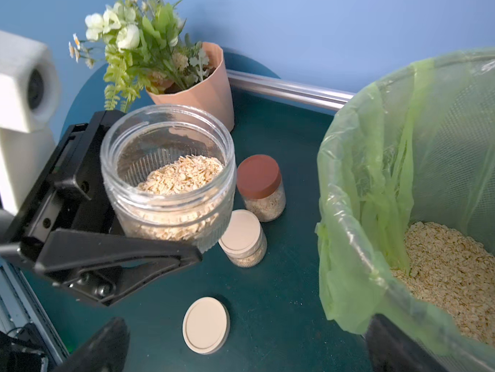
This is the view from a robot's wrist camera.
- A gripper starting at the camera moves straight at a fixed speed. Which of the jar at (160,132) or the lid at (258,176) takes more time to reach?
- the lid
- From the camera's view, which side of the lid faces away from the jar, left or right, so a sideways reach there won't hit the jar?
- right
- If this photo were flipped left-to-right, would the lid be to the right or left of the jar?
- left
